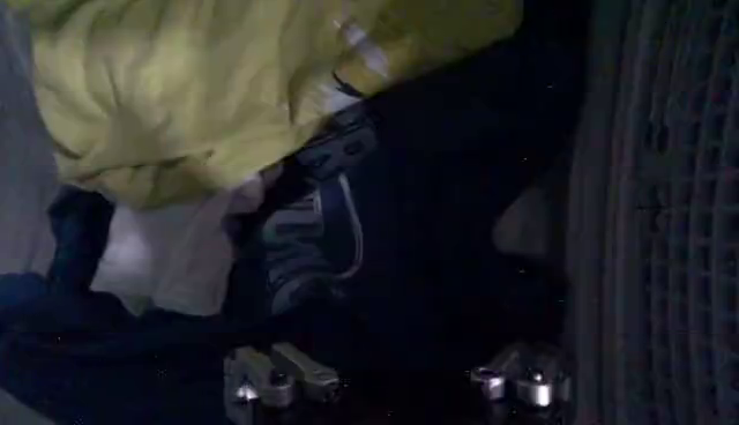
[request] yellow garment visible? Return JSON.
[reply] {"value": true}
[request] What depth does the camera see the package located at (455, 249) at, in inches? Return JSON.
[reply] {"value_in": null}
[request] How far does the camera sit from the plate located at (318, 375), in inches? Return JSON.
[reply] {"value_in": null}
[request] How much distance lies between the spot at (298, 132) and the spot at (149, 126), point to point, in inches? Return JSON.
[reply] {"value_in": 3.4}
